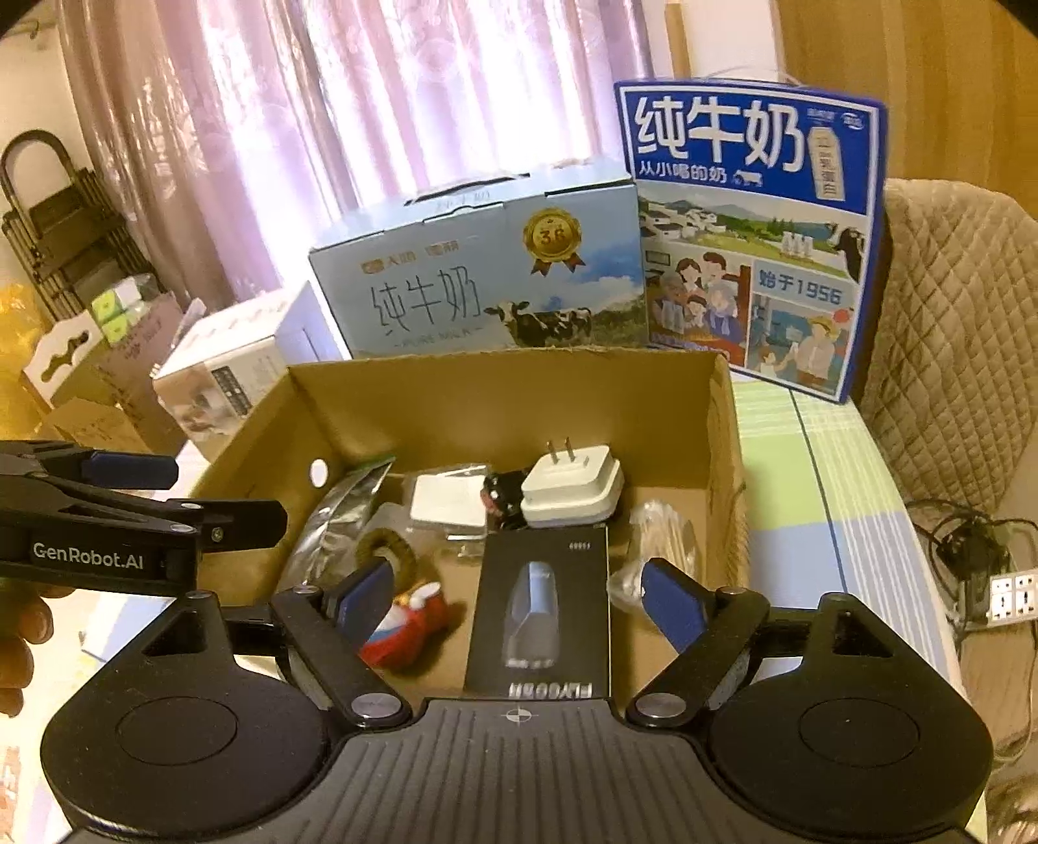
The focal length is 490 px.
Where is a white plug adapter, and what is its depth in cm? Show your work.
Pixel: (571, 487)
Endpoints: (523, 483), (623, 483)
Apparent size = 623 - 523 = 100 px
Real size: about 6.7 cm
Depth = focal length * real size / apparent size = 490 * 6.7 / 100 = 32.8 cm
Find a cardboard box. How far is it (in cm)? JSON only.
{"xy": [665, 408], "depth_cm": 30.1}
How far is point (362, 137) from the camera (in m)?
1.05
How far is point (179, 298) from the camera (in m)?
1.41
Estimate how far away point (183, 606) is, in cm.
7.2
